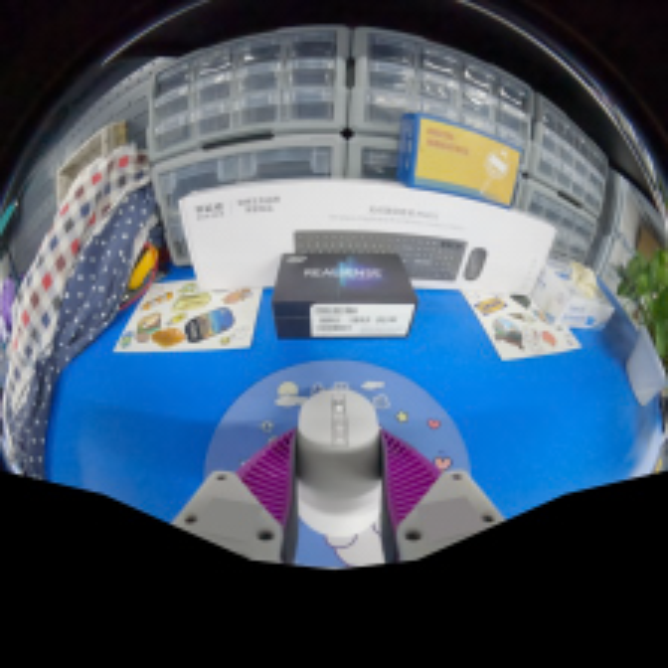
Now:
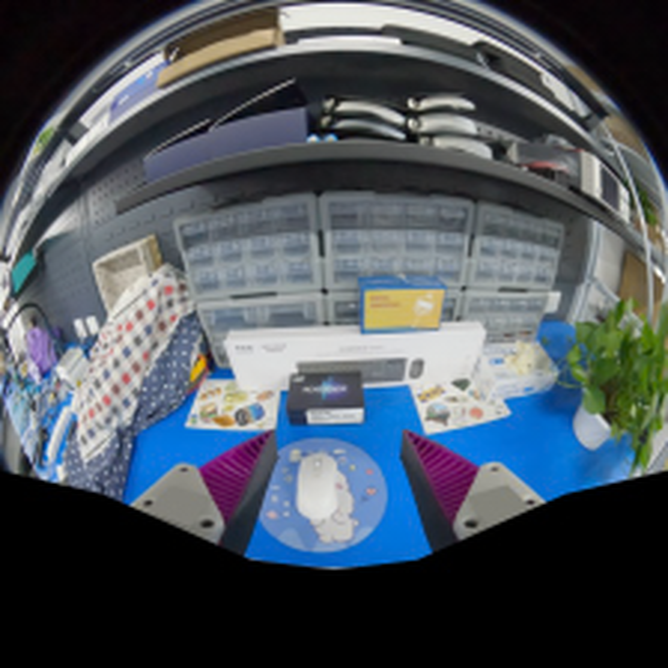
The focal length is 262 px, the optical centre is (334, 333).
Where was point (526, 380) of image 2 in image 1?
[592, 306]
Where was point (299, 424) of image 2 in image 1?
[296, 337]
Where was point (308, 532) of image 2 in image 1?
[325, 559]
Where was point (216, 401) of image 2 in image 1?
[162, 309]
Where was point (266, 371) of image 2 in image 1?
[242, 251]
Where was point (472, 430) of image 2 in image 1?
[551, 361]
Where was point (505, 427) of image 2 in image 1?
[579, 363]
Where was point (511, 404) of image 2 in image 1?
[577, 335]
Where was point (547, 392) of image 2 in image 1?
[602, 330]
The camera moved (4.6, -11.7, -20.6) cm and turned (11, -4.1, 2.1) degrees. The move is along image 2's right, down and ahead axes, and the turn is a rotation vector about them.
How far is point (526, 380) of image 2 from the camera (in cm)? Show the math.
Match in image 1: (592, 306)
Lens distortion: too large to triangulate
Estimated depth: about 44.6 cm
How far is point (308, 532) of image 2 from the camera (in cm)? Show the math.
Match in image 1: (325, 559)
Lens distortion: too large to triangulate
Estimated depth: about 30.0 cm
